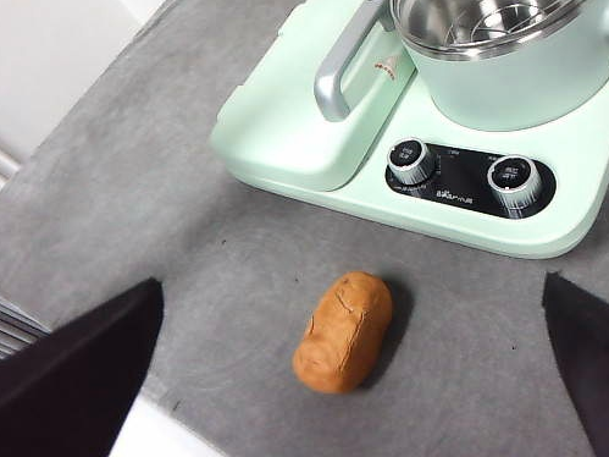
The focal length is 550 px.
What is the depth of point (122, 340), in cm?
10.4
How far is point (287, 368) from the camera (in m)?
0.446
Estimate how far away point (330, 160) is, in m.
0.447
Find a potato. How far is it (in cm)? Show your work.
Pixel: (336, 356)
Endpoints: (319, 392), (372, 276)
Size in the image = √((372 - 319)² + (392 - 276)²) = 128 px
True size ≈ 8.9 cm
Depth = focal length · true size / size in the image = 550 · 8.9 / 128 = 38.2 cm
